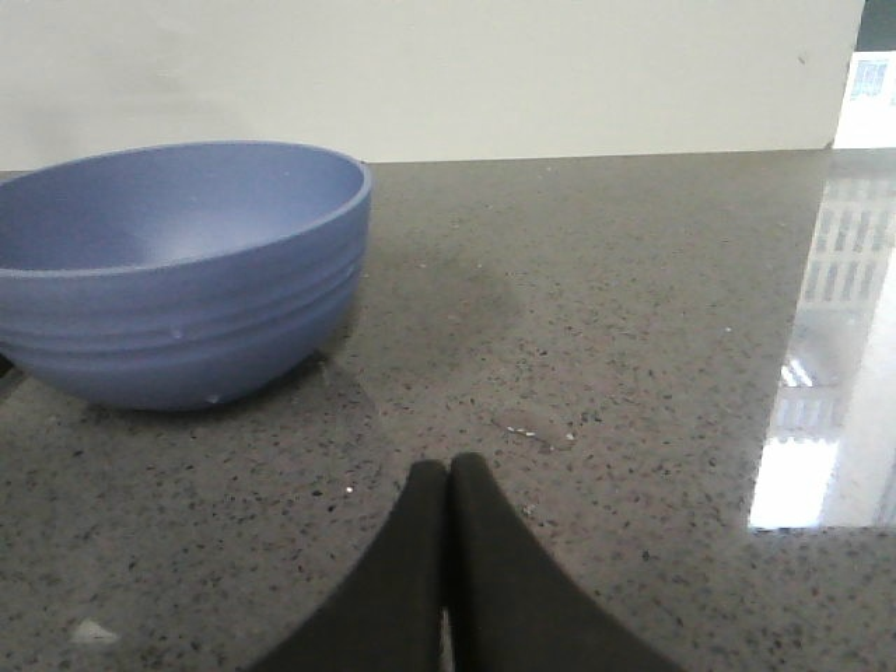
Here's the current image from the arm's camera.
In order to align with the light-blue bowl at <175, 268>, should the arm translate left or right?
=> Easy: left.
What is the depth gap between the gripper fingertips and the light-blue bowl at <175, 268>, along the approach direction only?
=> 0.085 m along the approach axis.
